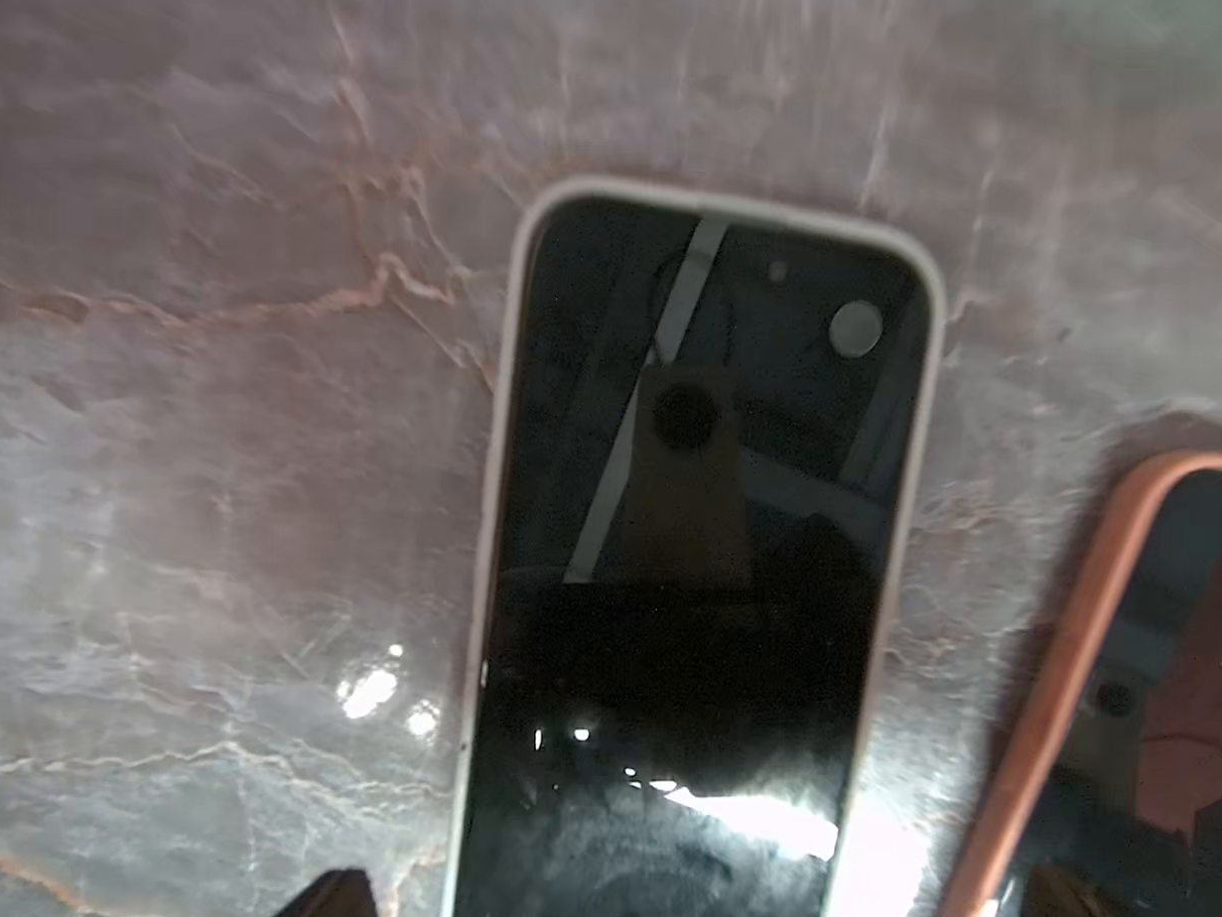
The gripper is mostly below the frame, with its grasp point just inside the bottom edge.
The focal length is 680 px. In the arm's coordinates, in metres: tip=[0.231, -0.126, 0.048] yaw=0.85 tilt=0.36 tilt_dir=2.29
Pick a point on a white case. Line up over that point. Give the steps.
White case: at (682, 594)
Where the gripper would land: (690, 781)
Gap right in the image ≈ -0.001 m
Gap up in the image ≈ 0.034 m
Image right, in the arm's axes = (cos(yaw), sin(yaw)) = (cos(0.85), sin(0.85)) = (0.660, 0.751)
Image up, in the arm's axes = (-sin(yaw), cos(yaw)) = (-0.751, 0.660)
Move = gap right · image right + gap up · image up = -0.001 · (0.660, 0.751) + 0.034 · (-0.751, 0.660) = (-0.026, 0.022) m
Goal = tip + move = (0.231, -0.126) + (-0.026, 0.022) = (0.205, -0.104) m
Distance to move = √((-0.026)² + 0.022²) = 0.034 m
Lined up before the move (within 0.02 m)? 0.034 ≥ 0.02, so no
